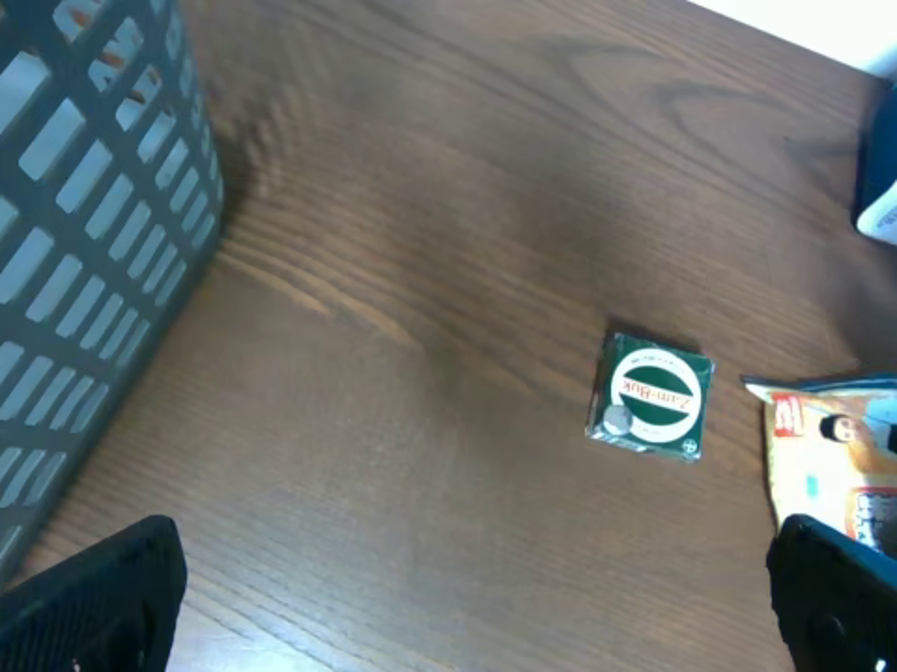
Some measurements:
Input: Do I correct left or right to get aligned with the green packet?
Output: right
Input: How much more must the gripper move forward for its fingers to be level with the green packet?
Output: 24 cm
